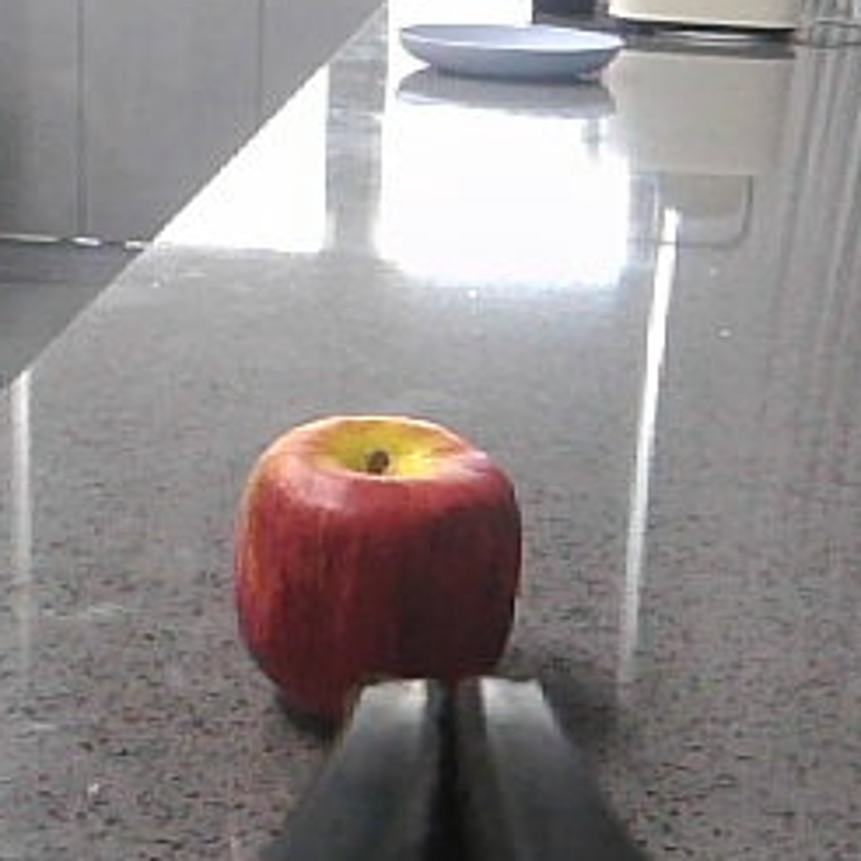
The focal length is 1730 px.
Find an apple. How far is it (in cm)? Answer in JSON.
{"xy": [376, 540], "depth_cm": 38.8}
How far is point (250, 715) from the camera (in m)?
0.41
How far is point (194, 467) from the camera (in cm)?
56.6
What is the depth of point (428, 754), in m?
0.11
